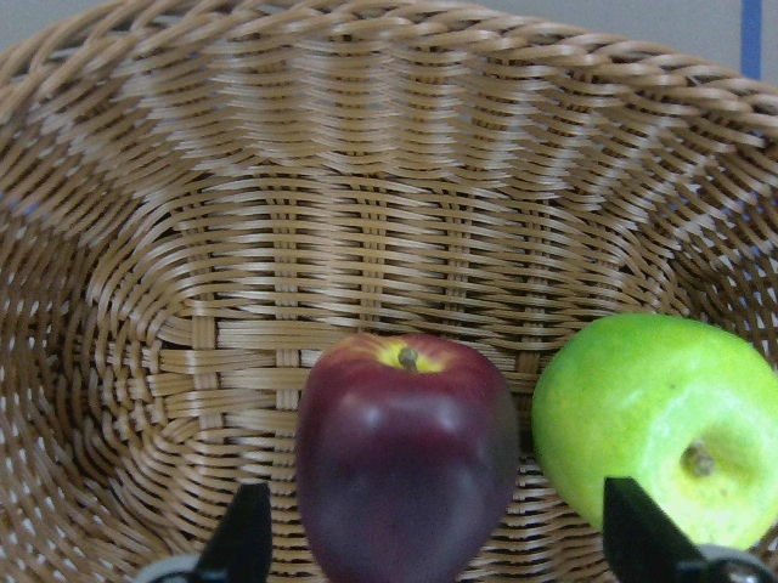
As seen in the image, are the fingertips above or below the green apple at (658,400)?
Below.
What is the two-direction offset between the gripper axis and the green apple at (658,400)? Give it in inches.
Right: 2.8 in; up: 0.9 in.
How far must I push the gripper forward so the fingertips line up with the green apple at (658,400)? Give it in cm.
About 1.7 cm.
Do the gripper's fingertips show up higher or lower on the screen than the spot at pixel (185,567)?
Higher.
